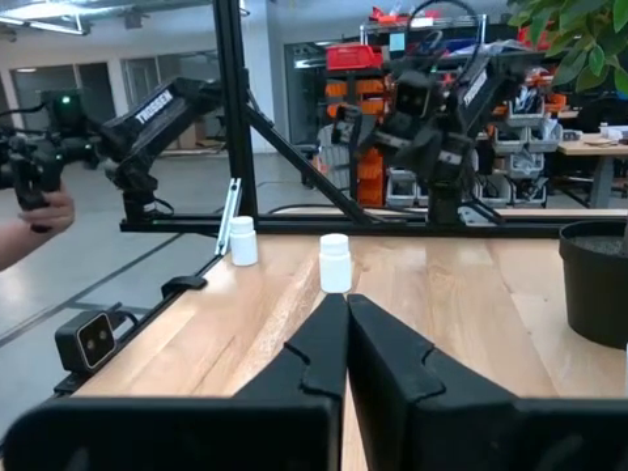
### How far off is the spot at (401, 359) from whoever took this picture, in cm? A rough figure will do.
7 centimetres

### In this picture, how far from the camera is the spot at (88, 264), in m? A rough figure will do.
2.86 metres

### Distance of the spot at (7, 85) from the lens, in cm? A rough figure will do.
441 centimetres

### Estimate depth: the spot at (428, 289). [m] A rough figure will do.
0.54 metres

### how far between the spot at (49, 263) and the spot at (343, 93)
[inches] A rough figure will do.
92 inches

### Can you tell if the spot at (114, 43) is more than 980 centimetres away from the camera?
no

